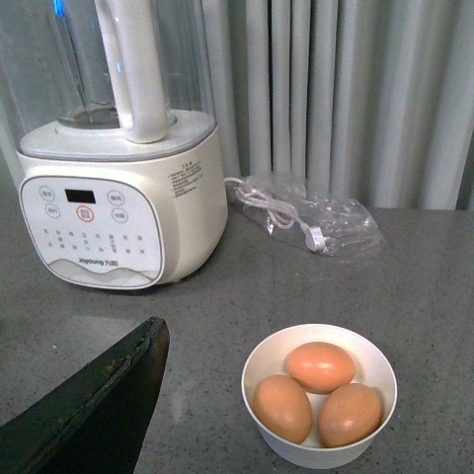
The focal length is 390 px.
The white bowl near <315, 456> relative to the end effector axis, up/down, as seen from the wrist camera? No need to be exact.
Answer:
down by 190 mm
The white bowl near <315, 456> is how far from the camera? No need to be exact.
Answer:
266 mm
